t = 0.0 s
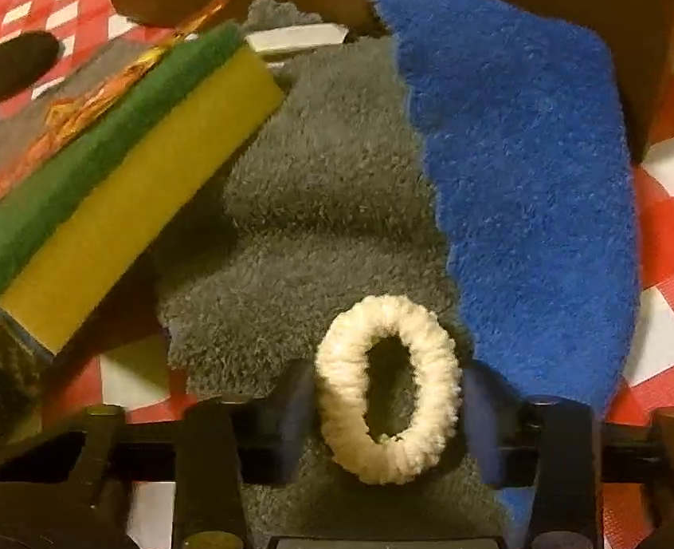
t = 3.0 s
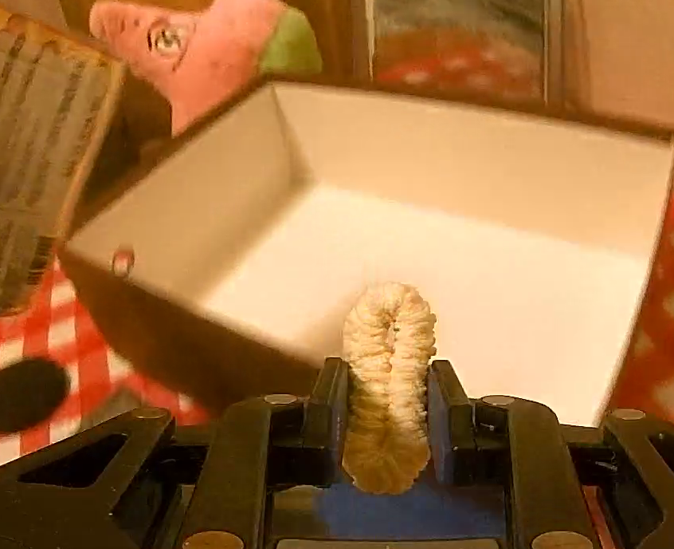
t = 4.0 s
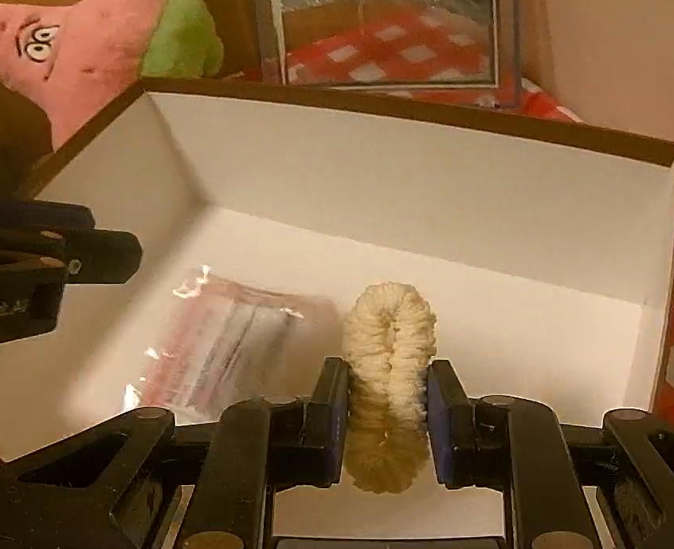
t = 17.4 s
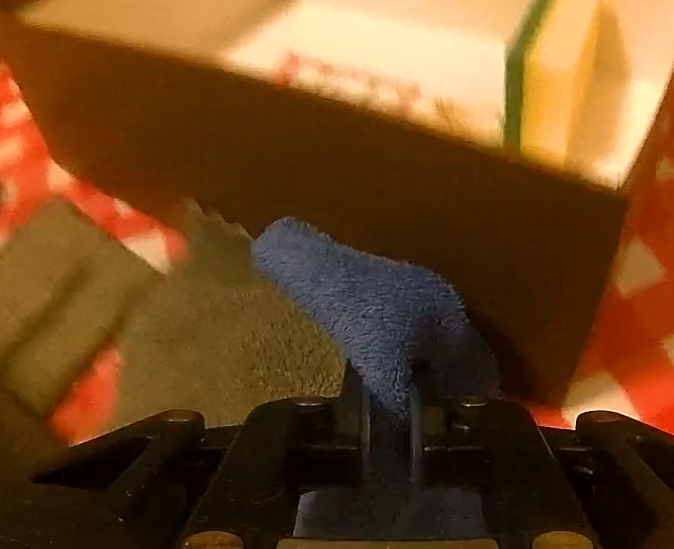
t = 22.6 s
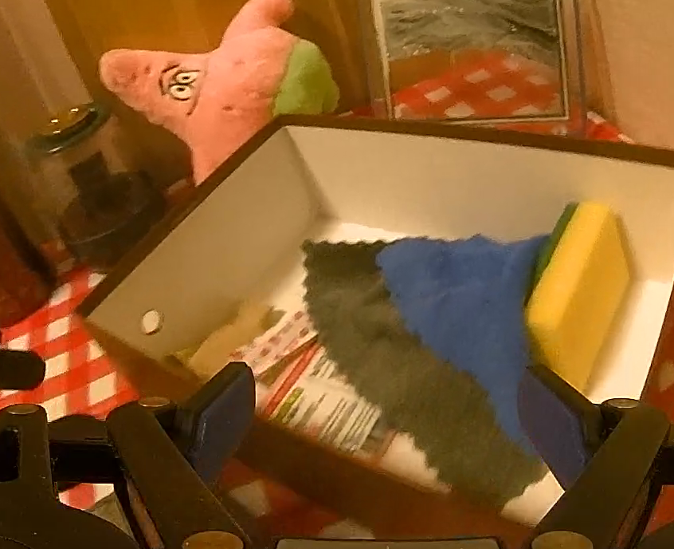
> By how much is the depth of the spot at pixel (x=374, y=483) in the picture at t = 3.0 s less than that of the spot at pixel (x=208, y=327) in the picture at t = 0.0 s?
43 mm
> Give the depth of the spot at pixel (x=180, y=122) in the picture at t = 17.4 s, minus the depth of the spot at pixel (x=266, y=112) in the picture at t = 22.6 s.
-325 mm
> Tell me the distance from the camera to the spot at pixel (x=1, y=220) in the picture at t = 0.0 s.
161 mm
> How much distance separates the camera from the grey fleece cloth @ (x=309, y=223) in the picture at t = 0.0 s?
179 mm
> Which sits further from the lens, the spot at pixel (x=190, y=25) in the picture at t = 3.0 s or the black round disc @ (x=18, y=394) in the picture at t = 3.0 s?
the spot at pixel (x=190, y=25) in the picture at t = 3.0 s
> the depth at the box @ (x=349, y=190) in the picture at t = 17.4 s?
186 mm
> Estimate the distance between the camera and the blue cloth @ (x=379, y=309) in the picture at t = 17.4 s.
124 mm
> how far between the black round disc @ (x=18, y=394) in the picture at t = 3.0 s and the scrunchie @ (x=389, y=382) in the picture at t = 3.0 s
391 mm
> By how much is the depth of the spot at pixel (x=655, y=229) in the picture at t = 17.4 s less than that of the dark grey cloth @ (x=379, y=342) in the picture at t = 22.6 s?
139 mm
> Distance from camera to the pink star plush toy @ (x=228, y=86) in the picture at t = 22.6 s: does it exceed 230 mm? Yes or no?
yes
